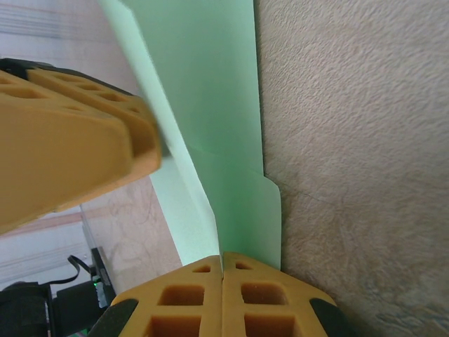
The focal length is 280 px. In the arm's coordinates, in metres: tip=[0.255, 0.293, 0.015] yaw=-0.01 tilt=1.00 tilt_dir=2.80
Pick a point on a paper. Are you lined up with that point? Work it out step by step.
Paper: at (189, 50)
Where the gripper would land if lowered straight down: (242, 260)
Gap right in the picture ≈ -0.010 m
Gap up in the picture ≈ 0.070 m
Picture right, in the arm's axes = (cos(yaw), sin(yaw)) = (cos(-0.01), sin(-0.01)) = (1.000, -0.010)
Picture up, in the arm's axes = (-sin(yaw), cos(yaw)) = (0.010, 1.000)
Move = gap right * picture right + gap up * picture up = -0.010 * (1.000, -0.010) + 0.070 * (0.010, 1.000) = (-0.009, 0.070) m
Goal = tip + move = (0.255, 0.293) + (-0.009, 0.070) = (0.246, 0.363) m
Distance to move = sqrt((-0.009)^2 + 0.070^2) = 0.071 m
Lined up (within 0.02 m)? 0.071 >= 0.02, so no
